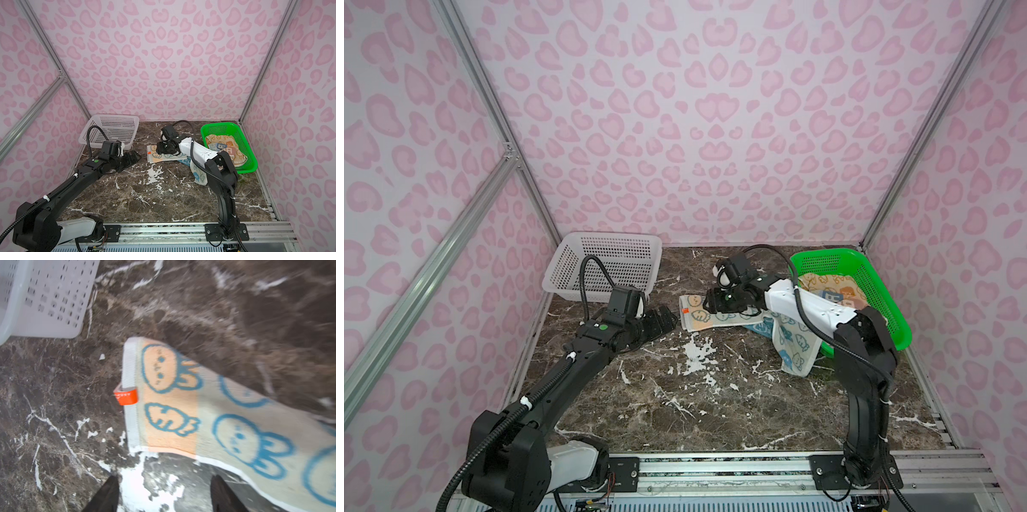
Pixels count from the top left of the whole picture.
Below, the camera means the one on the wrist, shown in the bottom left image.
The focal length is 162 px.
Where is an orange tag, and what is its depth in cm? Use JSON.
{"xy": [126, 397], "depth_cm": 17.6}
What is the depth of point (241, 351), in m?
0.170
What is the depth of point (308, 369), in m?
0.149
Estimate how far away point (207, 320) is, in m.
0.185
